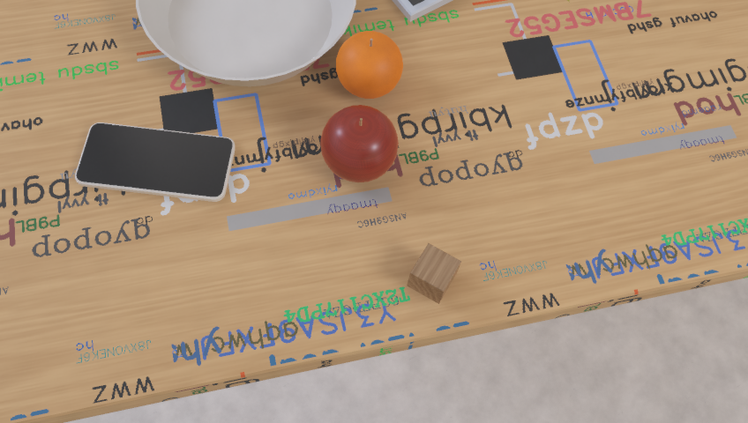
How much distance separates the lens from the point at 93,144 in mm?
794

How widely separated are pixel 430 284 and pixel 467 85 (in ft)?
0.846

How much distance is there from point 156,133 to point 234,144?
8.1 centimetres

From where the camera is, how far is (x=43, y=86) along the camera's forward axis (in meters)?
0.831

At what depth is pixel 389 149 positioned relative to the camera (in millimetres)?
753

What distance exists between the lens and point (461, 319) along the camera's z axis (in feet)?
2.427

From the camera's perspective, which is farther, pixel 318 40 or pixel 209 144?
pixel 318 40

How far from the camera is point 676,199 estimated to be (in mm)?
809

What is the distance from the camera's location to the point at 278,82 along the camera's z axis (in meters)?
0.848

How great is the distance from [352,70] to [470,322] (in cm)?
28.2

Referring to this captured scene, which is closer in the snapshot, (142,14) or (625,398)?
(142,14)

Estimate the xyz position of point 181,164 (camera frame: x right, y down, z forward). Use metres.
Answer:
(-0.197, -0.048, 0.788)

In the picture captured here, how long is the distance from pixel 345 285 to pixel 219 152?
193 mm

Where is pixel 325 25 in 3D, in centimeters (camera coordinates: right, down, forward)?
(-5.5, -21.2, 88.0)

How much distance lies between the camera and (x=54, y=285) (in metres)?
0.735

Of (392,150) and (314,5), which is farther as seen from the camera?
(314,5)

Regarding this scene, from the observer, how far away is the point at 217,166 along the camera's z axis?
0.789 m
